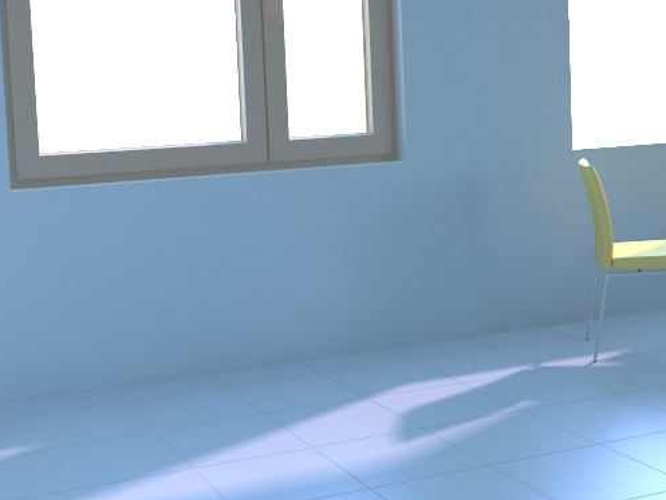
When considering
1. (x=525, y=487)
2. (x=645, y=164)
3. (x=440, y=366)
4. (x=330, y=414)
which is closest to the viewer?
(x=525, y=487)

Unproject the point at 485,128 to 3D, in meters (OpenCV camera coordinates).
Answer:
(0.60, -0.48, 4.64)

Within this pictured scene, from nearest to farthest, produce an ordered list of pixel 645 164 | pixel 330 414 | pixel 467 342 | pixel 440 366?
pixel 330 414, pixel 440 366, pixel 467 342, pixel 645 164

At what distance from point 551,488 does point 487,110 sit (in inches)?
78.1

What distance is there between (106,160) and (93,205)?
0.17 metres

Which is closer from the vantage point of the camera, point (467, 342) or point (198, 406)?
point (198, 406)

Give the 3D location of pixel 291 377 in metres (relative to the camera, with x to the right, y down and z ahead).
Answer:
(-0.15, 0.45, 4.23)

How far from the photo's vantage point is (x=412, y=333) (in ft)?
15.2

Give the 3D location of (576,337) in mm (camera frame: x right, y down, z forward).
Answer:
(950, 337, 4658)

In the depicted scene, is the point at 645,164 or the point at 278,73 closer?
the point at 278,73

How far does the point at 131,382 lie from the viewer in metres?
4.20

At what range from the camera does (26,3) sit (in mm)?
3949

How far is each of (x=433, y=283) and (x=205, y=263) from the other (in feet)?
3.05

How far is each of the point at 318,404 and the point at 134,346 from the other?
0.74 m

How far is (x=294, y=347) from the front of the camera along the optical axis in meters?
4.43

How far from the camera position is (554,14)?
4.71 m

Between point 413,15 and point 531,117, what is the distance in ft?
2.16

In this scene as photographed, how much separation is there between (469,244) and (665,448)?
1.54m

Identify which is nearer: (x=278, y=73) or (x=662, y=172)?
(x=278, y=73)

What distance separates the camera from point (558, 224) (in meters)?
4.83

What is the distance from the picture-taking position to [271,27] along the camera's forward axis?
4301mm

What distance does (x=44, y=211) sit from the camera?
158 inches

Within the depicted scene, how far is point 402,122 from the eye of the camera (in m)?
4.52
